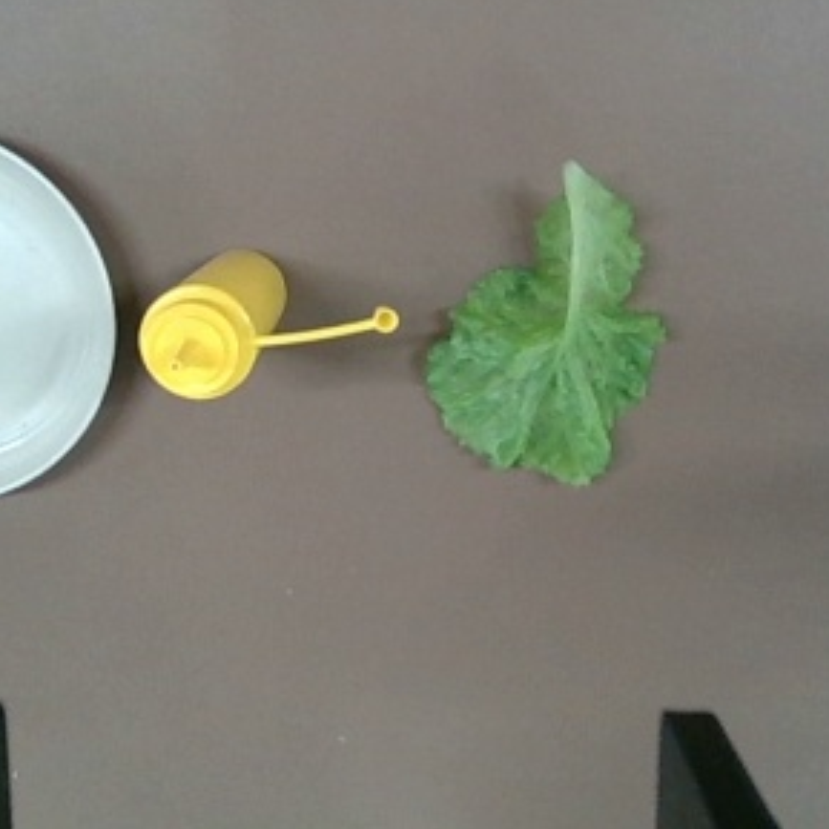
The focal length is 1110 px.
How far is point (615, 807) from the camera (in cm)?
65.5
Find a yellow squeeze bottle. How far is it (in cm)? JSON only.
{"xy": [202, 334], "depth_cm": 43.8}
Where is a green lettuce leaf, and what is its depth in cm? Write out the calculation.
Position in the image: (534, 371)
Endpoints: (480, 454), (639, 247)
Size in pixels = √((639 - 480)² + (454 - 247)²) = 261 px
Actual size ≈ 13.8 cm
Depth = focal length × actual size / size in pixels = 1110 × 13.8 / 261 = 58.7 cm
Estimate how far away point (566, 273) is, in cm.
57.4
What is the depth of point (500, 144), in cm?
57.8
